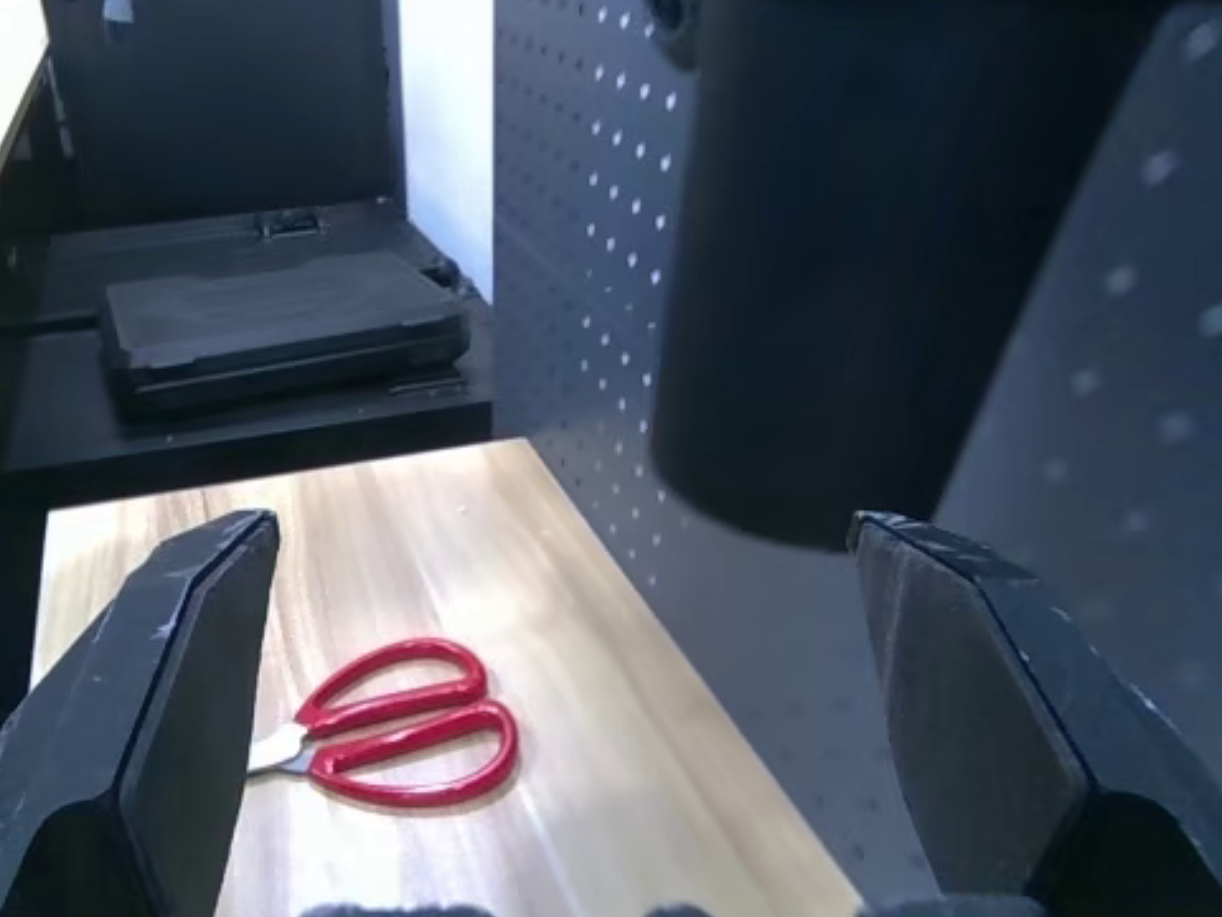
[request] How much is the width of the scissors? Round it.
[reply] about 9 centimetres
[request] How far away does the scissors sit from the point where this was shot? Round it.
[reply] about 41 centimetres
